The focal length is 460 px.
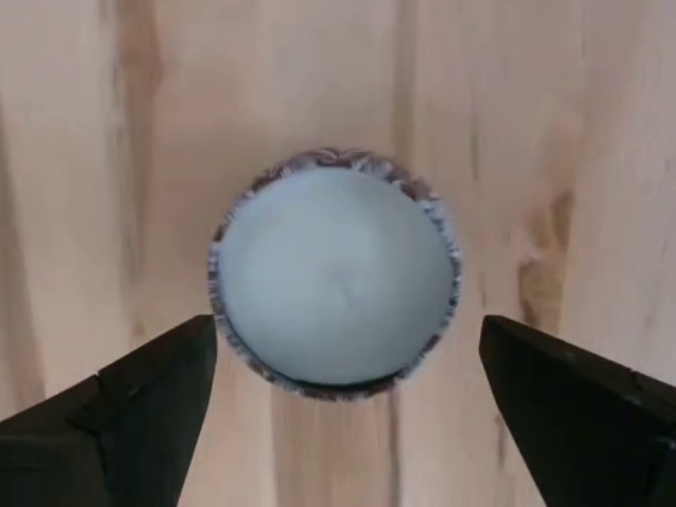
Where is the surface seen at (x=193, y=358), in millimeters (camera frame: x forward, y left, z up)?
(87, 28, -20)

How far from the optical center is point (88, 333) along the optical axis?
0.520 feet

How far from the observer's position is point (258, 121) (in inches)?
5.39

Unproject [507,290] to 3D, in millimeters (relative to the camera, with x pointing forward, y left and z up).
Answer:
(139, -51, -11)

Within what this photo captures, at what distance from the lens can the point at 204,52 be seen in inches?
5.29

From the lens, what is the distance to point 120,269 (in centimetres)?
15.2

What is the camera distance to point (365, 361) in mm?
116

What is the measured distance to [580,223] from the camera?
0.133 metres

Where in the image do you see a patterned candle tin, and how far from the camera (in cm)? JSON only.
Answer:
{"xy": [334, 276], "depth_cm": 11.2}

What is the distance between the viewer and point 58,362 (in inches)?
6.39

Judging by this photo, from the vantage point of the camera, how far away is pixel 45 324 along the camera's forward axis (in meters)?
0.160

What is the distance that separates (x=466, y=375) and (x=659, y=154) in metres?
0.082

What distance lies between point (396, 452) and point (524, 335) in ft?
0.267

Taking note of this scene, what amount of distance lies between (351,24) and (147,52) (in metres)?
0.062

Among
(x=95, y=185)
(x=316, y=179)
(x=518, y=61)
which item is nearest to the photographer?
(x=316, y=179)

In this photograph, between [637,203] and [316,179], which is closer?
[316,179]
